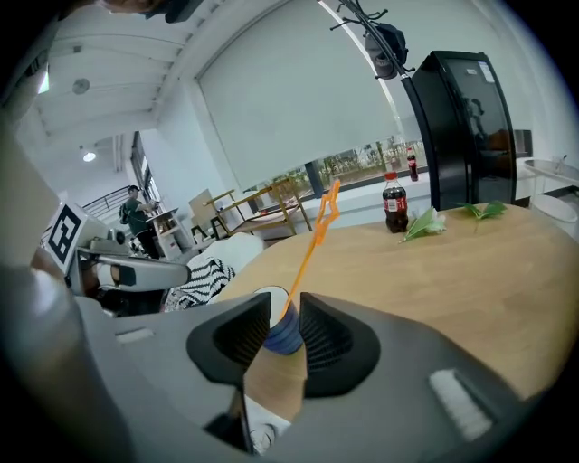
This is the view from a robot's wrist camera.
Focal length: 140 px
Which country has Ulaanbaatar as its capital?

Ulaanbaatar is the capital of Mongolia.

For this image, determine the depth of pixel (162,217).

1833 millimetres.

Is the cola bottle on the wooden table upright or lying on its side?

The cola bottle on the table is upright.

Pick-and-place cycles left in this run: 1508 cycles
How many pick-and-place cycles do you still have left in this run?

I have 1508 cycles left in this run.

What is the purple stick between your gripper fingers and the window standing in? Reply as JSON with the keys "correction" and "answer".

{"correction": "the stick is orange, not purple", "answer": "a blue cup"}

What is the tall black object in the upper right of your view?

It is a tall black cabinet with a glass door, which looks like a display fridge.

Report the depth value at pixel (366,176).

1080 millimetres.

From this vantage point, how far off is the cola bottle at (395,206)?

275 millimetres.

